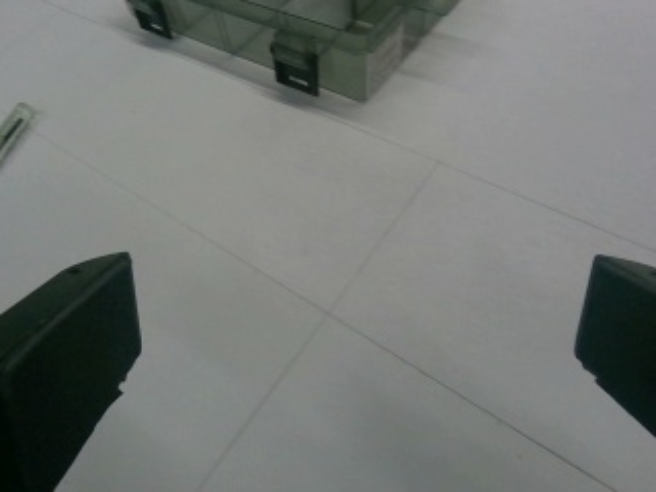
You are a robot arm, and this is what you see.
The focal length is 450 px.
### Does the spot at (318, 111) or the spot at (273, 318) sit farther from the camera? Reply in plain English.
For the spot at (318, 111) versus the spot at (273, 318), the deeper object is the spot at (318, 111).

### Guess how far the spot at (60, 199) is from the lens. Reply in plain English.
From the look of it, the spot at (60, 199) is 224 millimetres from the camera.

### Say the depth of the spot at (353, 314). Reply in plain English.
In camera coordinates, the spot at (353, 314) has a depth of 179 millimetres.

### I'd like the distance from the camera to the spot at (324, 408). Reply in plain English.
Looking through the camera, the spot at (324, 408) is about 161 millimetres away.

### Between the spot at (152, 148) and the spot at (251, 308), what's closest to the camera? Reply in plain English.
Between the spot at (152, 148) and the spot at (251, 308), the one more in the foreground is the spot at (251, 308).

